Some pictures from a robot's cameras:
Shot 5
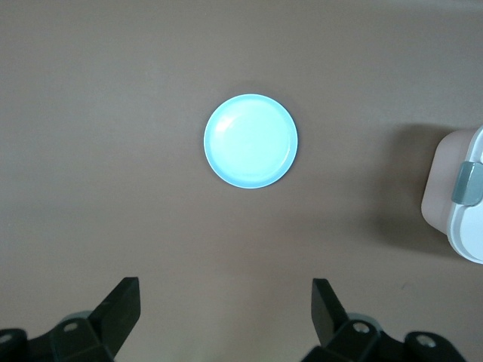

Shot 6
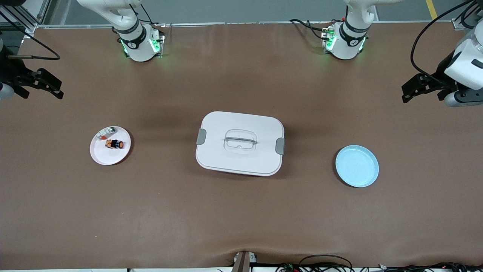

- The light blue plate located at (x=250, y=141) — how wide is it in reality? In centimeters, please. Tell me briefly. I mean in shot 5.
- Roughly 18.5 cm.
